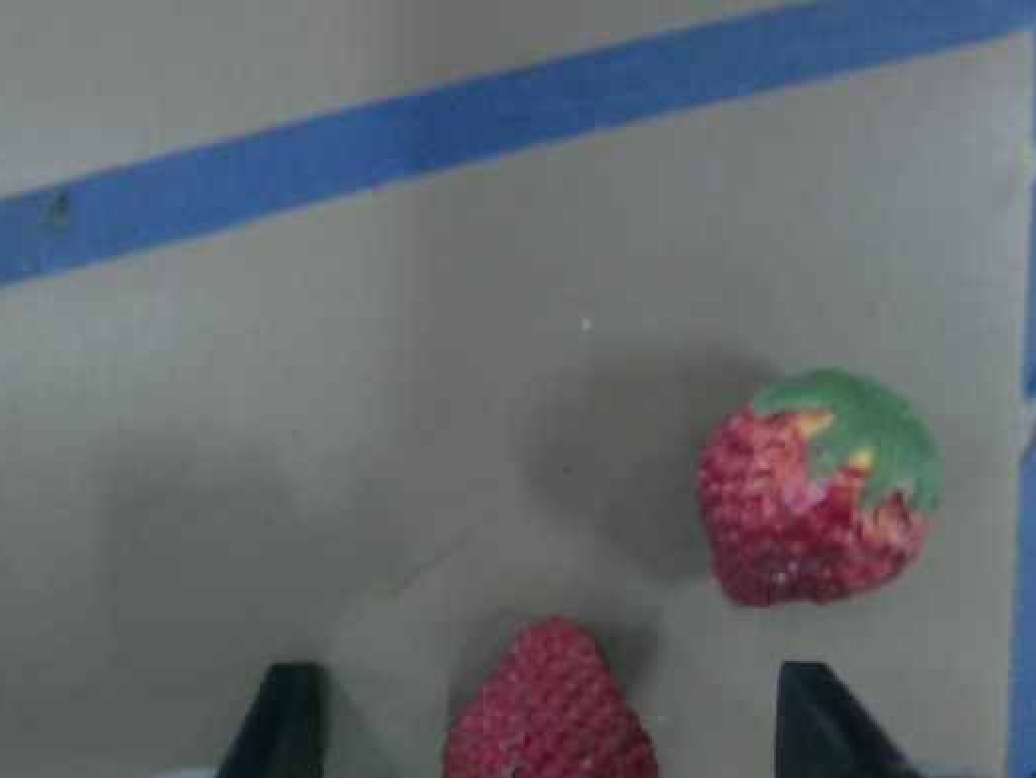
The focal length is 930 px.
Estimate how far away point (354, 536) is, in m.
0.14
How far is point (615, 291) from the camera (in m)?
0.13
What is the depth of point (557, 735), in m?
0.13
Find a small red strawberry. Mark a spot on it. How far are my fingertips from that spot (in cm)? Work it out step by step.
Where the fingertips would meet: pixel (550, 700), depth ≈ 15.9 cm
Small red strawberry: pixel (818, 478), depth ≈ 12.1 cm
Forward = object depth - fingertip depth = 12.1 - 15.9 = -3.8 cm
Right of the fingertips ≈ 3.2 cm
Down from the fingertips ≈ -3.8 cm
Straight-line distance = √(forward² + right² + down²) = √((-3.8)² + 3.2² + (-3.8)²) = 6.3 cm
